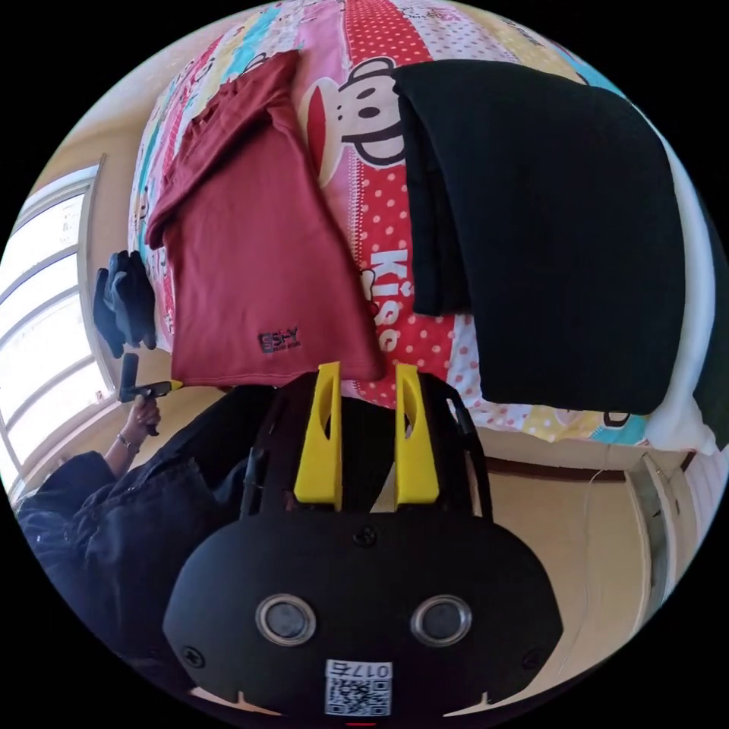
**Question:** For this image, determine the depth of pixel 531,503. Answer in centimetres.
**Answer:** 58.7 centimetres

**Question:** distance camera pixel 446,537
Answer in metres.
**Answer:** 0.043 metres

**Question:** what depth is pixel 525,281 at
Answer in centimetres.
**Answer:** 9.1 centimetres

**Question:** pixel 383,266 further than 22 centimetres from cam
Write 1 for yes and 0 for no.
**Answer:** 0

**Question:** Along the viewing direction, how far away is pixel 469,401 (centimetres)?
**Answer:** 18.1 centimetres

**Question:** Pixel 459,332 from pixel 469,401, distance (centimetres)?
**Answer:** 6.5 centimetres

